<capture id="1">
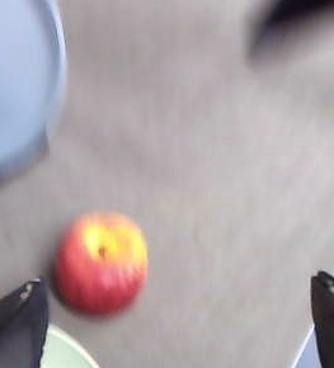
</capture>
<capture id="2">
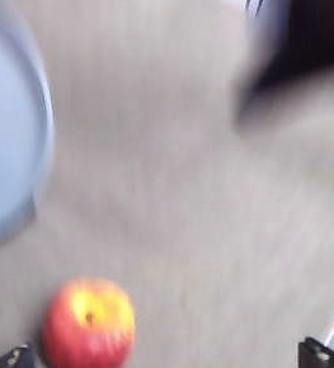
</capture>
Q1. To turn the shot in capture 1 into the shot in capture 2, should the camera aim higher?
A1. yes

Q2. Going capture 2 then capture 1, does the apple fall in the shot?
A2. no

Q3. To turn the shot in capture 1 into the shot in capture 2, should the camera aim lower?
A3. no

